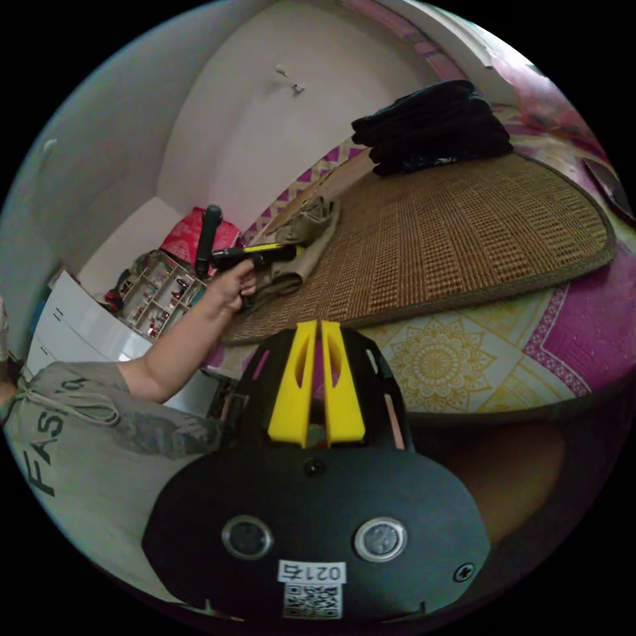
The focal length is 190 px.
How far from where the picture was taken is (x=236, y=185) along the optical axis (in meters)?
1.927

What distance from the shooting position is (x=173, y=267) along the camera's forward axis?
2.278m

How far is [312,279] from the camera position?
359 millimetres

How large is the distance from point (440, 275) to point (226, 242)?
9.743ft

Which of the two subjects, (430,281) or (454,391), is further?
(430,281)

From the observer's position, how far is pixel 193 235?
2238 millimetres

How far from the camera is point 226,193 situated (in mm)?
2056

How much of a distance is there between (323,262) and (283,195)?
7.030ft

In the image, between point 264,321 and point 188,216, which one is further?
point 188,216

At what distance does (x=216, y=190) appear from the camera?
2.029 m

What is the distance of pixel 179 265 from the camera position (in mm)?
2280

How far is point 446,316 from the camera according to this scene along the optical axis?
5.89 inches

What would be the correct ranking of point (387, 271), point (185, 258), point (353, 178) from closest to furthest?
point (387, 271) < point (353, 178) < point (185, 258)

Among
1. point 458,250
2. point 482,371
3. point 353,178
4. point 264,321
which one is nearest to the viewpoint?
point 482,371

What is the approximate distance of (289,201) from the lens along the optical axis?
6.501 ft

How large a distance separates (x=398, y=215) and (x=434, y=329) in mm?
228

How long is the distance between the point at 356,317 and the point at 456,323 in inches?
4.47

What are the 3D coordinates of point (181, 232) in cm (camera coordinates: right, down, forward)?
(-203.8, -134.4, 216.3)

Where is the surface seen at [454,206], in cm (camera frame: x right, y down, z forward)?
(19.1, -16.5, 19.5)

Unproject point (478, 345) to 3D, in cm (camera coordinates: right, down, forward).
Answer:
(12.6, 1.8, 11.7)

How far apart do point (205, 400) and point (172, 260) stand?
207.3 cm

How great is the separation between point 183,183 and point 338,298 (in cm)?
342.5

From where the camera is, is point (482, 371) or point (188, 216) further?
point (188, 216)
